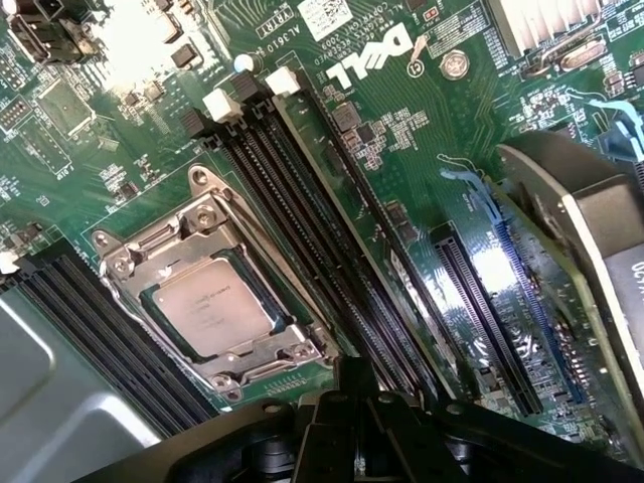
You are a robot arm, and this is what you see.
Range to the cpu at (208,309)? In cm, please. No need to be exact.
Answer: 16 cm.
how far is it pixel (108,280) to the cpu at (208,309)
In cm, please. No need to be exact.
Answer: 5 cm.
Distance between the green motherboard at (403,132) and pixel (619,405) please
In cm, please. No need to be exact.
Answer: 9 cm.
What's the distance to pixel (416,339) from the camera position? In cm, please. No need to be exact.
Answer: 16 cm.
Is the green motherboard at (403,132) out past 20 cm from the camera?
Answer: No.
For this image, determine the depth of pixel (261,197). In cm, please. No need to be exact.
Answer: 14 cm.
